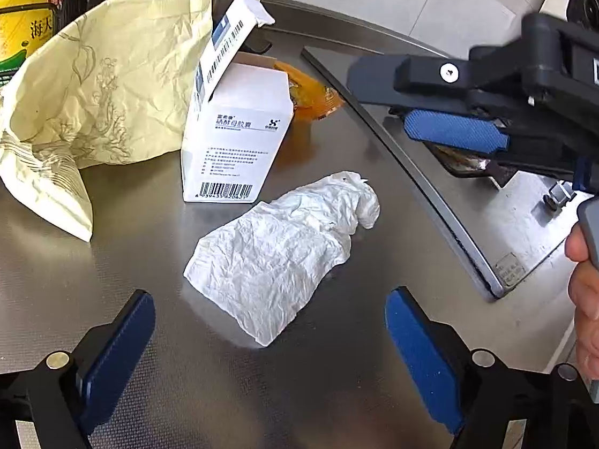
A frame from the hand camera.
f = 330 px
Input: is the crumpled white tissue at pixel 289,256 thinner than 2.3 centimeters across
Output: no
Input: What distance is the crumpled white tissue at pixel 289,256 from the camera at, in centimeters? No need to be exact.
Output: 17 centimeters
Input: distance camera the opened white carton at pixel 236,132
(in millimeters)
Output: 160 millimeters
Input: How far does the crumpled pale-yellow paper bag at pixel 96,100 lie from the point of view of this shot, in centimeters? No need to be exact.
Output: 16 centimeters
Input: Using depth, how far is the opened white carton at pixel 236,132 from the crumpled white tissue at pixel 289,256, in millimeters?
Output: 69 millimeters
